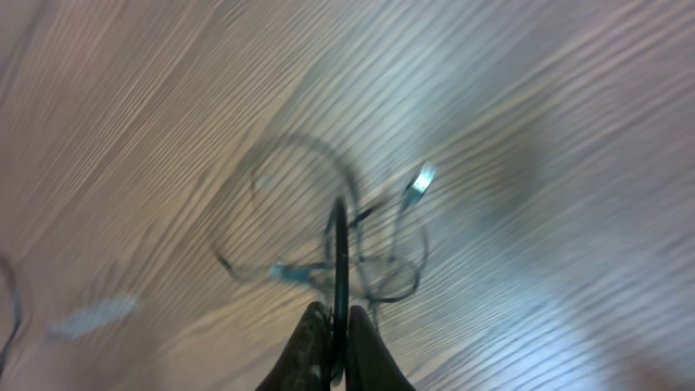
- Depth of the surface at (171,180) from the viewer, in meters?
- Maybe 0.378 m.
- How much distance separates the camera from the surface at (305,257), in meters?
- Somewhere near 0.351 m.
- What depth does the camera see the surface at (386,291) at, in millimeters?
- About 335 mm.
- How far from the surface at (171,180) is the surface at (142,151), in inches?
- Close to 1.8 in.
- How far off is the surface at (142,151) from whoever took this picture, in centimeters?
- Somewhere near 38.0 cm.
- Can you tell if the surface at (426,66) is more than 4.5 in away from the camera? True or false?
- true
